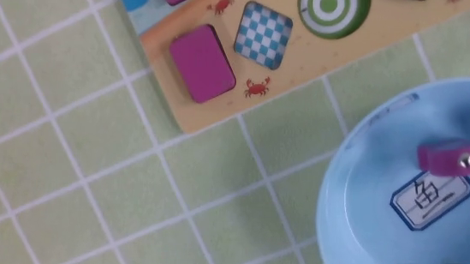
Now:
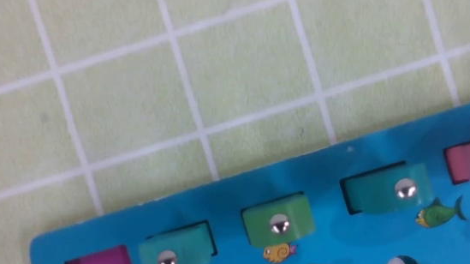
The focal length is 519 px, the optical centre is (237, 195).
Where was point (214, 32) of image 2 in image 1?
out of view
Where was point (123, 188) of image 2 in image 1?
out of view
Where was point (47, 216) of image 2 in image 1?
out of view
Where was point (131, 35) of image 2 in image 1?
out of view
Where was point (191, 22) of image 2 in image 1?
out of view
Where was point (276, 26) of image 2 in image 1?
out of view
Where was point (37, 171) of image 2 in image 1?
out of view
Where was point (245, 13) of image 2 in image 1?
out of view
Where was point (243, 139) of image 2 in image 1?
out of view
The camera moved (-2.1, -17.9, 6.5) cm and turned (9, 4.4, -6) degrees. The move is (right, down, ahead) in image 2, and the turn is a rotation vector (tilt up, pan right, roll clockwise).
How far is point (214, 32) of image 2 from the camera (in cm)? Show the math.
In image 1: out of view, so can't triangulate
Depth by eye ≈ 20.3 cm
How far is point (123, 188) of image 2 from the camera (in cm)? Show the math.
In image 1: out of view, so can't triangulate
Depth by eye ≈ 20.8 cm
